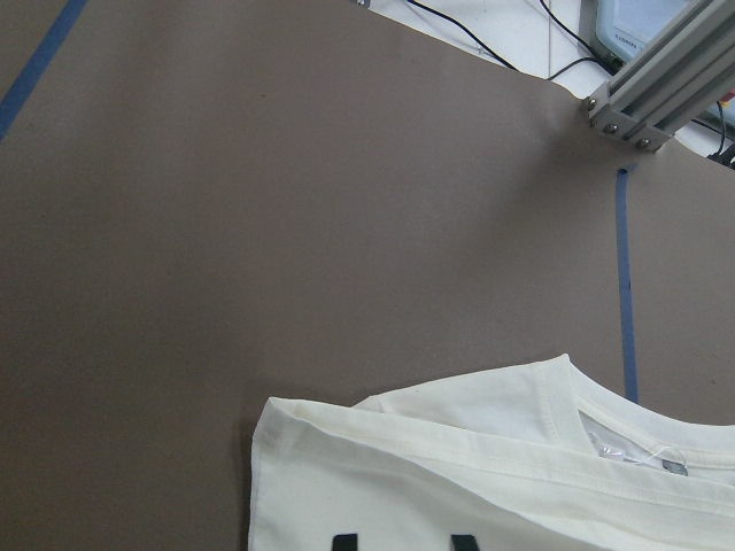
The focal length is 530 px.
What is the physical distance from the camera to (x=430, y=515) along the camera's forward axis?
270mm

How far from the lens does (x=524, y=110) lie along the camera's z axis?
41.7 centimetres

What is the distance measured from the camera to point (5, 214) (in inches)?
10.22

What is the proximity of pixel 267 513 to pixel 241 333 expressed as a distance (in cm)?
8.7

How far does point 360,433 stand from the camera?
275 millimetres

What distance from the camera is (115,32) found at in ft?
1.051

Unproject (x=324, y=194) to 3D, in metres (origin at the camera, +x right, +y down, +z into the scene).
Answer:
(-0.027, -0.051, 0.325)

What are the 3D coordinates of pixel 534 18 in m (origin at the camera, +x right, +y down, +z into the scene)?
(0.208, -0.324, 0.665)

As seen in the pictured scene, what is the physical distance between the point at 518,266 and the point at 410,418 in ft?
0.432

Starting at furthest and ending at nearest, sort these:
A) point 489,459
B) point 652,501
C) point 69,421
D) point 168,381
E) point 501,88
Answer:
point 501,88 > point 652,501 > point 489,459 > point 168,381 > point 69,421

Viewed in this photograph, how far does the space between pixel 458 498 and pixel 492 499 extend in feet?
0.066

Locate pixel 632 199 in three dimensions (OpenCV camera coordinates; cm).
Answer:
(20.7, -6.2, 41.9)

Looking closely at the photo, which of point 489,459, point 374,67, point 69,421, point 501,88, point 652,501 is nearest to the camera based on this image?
point 69,421

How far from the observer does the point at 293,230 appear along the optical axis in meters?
0.309

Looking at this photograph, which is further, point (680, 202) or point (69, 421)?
point (680, 202)

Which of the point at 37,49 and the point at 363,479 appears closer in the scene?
the point at 363,479

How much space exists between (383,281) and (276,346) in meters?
0.075

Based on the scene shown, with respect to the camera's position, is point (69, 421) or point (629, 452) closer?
point (69, 421)

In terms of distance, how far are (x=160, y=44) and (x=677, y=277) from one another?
0.395 metres

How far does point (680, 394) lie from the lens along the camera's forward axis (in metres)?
0.358

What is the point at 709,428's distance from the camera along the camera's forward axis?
35.4cm

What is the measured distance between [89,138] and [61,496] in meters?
0.181

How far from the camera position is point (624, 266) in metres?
0.387
